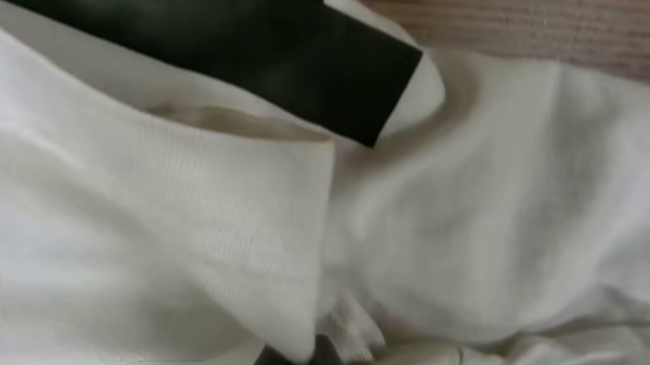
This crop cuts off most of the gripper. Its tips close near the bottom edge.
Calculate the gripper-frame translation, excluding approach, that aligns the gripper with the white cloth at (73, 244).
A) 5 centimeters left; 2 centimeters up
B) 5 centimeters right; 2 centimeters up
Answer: A
